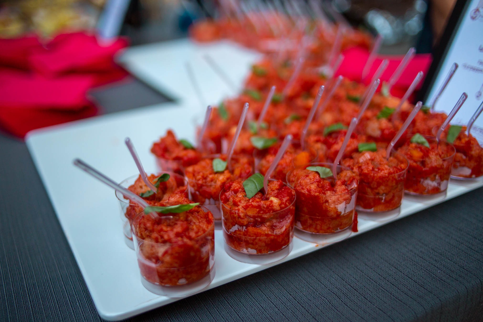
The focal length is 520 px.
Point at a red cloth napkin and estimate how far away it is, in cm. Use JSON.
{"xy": [75, 54], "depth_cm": 86.0}
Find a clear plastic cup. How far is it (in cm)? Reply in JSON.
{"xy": [175, 262], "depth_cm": 37.6}
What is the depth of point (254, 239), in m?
0.400
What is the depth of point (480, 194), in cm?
50.4
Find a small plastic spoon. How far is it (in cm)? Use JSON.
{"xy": [112, 184], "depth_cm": 38.3}
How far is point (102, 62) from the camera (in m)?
0.880
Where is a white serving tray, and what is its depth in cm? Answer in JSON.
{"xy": [175, 71], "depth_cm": 89.9}
